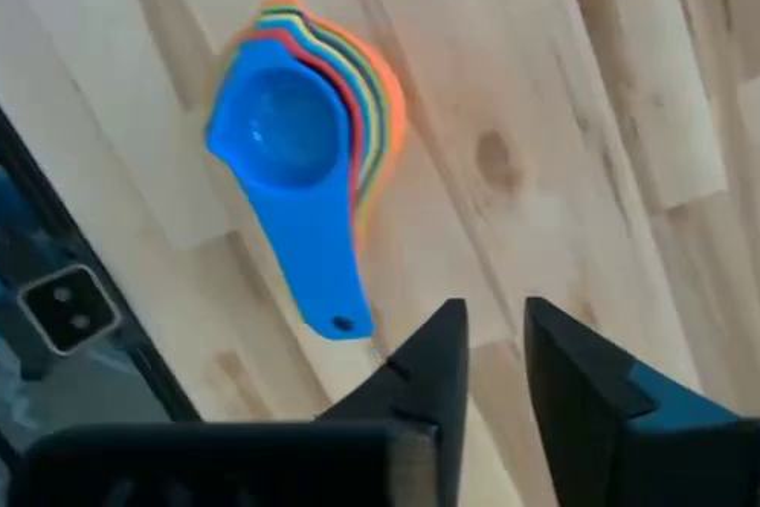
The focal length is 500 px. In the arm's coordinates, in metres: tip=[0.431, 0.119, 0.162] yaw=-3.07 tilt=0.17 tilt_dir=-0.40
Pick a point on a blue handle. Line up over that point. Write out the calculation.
Blue handle: at (280, 139)
Spot straight below the gripper: (522, 182)
Offset right in the image ~ -0.099 m
Offset up in the image ~ 0.029 m
Image right, in the arm's axes = (cos(yaw), sin(yaw)) = (cos(-3.07), sin(-3.07)) = (-0.997, -0.072)
Image up, in the arm's axes = (-sin(yaw), cos(yaw)) = (0.072, -0.997)
Move = offset right * image right + offset up * image up = -0.099 * (-0.997, -0.072) + 0.029 * (0.072, -0.997) = (0.101, -0.022) m
New position = tip + move = (0.431, 0.119) + (0.101, -0.022) = (0.532, 0.097) m
Distance to move = sqrt(0.101**2 + (-0.022)**2) = 0.103 m
Lined up already (within 0.02 m)? 0.103 >= 0.02, so no
